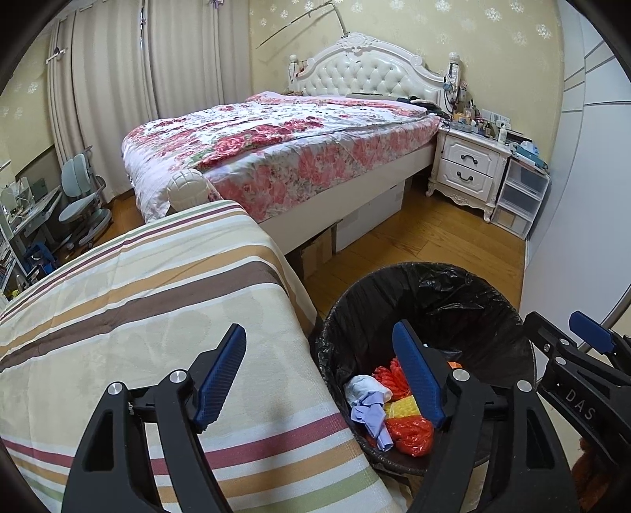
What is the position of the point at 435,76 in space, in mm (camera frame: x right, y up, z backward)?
(930, 1511, -1322)

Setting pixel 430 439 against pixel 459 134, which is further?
pixel 459 134

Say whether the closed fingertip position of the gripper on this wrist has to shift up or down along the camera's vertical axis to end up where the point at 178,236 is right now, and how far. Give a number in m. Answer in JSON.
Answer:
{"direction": "up", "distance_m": 0.071}

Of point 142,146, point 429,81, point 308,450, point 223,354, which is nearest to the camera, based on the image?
point 223,354

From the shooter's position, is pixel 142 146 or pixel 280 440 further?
pixel 142 146

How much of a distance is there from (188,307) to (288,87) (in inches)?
120.39

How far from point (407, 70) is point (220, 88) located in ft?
6.880

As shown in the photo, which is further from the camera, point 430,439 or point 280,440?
point 430,439

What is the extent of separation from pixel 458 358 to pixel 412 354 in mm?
304

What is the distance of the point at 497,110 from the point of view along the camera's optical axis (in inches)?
46.72

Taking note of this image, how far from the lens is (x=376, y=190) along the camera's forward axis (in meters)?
1.103

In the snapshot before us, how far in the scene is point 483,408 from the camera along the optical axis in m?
0.051

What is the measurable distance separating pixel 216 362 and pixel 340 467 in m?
0.095

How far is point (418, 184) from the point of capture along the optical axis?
1762 mm

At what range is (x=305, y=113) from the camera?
945mm

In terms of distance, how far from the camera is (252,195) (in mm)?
607

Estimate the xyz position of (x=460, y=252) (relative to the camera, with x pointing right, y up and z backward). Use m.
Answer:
(0.792, 0.076, -1.194)

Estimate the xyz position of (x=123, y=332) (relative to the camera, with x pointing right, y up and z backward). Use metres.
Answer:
(-0.178, -0.060, -0.161)

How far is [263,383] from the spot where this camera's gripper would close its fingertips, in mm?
56

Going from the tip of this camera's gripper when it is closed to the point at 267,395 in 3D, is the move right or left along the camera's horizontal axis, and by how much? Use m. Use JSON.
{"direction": "left", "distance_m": 0.033}

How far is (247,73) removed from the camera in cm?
226.2

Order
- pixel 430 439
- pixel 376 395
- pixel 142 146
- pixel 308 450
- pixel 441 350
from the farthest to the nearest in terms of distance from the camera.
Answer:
pixel 142 146, pixel 441 350, pixel 376 395, pixel 430 439, pixel 308 450

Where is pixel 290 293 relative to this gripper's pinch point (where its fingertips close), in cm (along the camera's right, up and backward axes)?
(-3.6, 0.0, -17.5)

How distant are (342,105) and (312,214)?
1.008m

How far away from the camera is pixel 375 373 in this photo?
29.1 centimetres

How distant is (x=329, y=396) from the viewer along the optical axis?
0.140 meters

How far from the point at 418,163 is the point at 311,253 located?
3.182 feet
